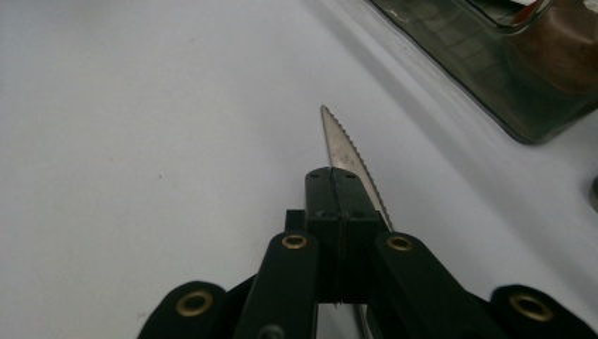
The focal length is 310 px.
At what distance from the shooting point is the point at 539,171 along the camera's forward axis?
120 millimetres

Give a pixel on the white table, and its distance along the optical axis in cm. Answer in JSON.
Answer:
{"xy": [141, 141], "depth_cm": 12.5}

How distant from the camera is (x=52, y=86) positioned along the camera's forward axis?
13.9cm

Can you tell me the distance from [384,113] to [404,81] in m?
0.021

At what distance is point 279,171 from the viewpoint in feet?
0.391

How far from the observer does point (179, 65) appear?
14.3 centimetres

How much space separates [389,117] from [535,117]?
5.3 centimetres

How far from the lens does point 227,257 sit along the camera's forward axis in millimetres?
105

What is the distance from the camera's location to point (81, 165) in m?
0.121

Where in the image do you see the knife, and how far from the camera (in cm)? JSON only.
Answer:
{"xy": [346, 151], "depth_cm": 12.0}

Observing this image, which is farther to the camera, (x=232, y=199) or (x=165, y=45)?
(x=165, y=45)

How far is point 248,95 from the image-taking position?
0.445ft

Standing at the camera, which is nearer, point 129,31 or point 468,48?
point 468,48

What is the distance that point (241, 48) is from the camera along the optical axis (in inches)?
5.83

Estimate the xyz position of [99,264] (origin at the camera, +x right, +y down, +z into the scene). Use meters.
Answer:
(-0.068, 0.033, 0.104)

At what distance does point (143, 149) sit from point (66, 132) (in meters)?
0.035

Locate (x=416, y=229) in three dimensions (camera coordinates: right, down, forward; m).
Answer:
(0.042, 0.021, 0.110)

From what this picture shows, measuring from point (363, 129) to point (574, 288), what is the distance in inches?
3.54
